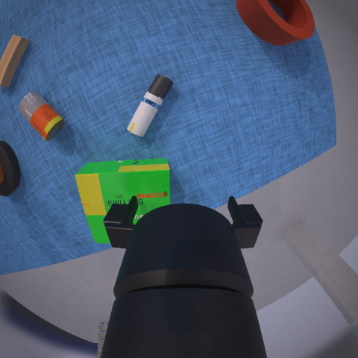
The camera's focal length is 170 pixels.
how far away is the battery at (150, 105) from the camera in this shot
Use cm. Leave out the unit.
16.2
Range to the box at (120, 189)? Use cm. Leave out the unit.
17.0
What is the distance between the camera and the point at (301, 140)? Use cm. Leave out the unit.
22.8
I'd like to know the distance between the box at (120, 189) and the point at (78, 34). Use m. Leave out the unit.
0.203
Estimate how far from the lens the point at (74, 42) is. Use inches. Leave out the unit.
5.1
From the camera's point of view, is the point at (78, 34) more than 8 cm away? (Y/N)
Y.
